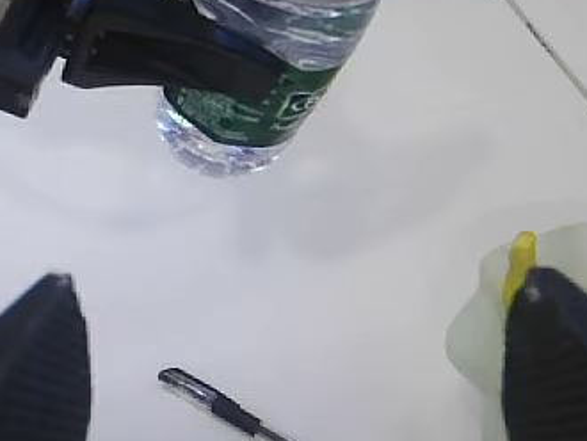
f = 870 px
Question: How far is the point at (x=580, y=208) from me, looking through this camera in metres?
Answer: 0.673

Question: Is it the case that the point at (x=442, y=409) is closer to the camera than the point at (x=557, y=175)?
Answer: yes

Question: At what distance from the camera does the point at (x=498, y=6) appear in metres?
Answer: 0.850

Question: How far off is the point at (x=104, y=169) from whoever took this picture in metres?
Answer: 0.676

Question: How far into the scene is the point at (x=70, y=262), counting from the camera in metres?
Answer: 0.615

Question: the depth at the point at (x=394, y=304) in metres?
Answer: 0.605

